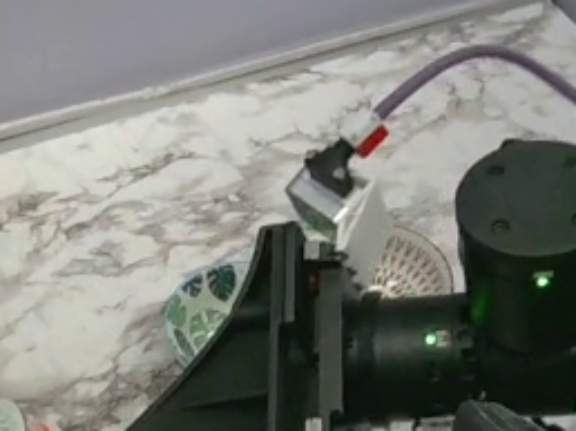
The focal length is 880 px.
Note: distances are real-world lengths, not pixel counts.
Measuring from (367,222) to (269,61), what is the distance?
1.944 feet

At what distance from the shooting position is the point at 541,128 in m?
0.976

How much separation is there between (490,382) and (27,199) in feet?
1.914

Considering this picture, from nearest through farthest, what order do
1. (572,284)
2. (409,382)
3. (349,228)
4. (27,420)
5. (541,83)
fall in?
1. (572,284)
2. (409,382)
3. (349,228)
4. (27,420)
5. (541,83)

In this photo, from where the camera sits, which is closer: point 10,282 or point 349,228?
point 349,228

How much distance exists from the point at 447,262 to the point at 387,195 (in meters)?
0.145

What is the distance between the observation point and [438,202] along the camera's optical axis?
2.904 ft

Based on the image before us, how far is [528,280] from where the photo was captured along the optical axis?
0.311 meters

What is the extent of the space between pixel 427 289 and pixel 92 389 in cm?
30.0

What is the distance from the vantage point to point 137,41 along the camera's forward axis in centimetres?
90.0

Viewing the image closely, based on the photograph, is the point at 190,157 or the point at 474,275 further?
the point at 190,157

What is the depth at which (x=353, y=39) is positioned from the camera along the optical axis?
1037mm

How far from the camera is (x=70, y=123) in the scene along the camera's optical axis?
90.1 cm

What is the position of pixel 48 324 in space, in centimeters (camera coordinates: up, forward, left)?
(-9.4, 73.8, 20.7)

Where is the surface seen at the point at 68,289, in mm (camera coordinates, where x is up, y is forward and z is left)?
(-66, 766, 195)

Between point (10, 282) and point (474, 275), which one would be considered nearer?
point (474, 275)

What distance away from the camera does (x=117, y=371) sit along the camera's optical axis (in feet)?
2.346

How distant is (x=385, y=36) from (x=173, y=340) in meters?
0.518

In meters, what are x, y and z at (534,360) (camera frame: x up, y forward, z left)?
(-0.058, 0.346, -0.097)

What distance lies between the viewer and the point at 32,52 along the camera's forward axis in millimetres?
846

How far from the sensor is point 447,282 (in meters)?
0.754

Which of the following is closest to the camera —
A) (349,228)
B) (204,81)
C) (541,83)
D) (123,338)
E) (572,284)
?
(572,284)

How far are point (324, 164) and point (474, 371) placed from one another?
0.130m
